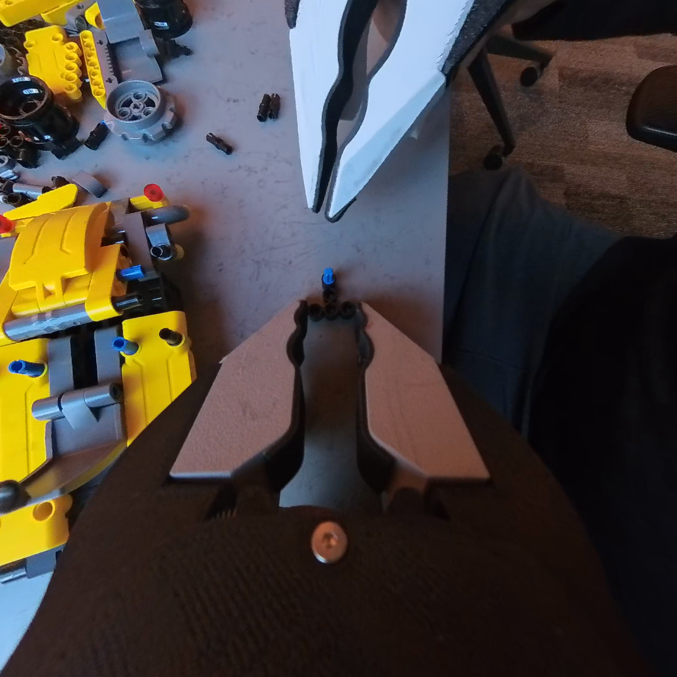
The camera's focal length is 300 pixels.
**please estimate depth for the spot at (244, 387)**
About 8.5cm

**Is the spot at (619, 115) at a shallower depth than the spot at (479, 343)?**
No

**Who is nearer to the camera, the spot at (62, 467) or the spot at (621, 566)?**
The spot at (62, 467)

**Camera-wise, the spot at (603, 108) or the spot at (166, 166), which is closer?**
The spot at (166, 166)

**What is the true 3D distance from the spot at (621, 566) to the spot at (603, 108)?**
About 148.8cm

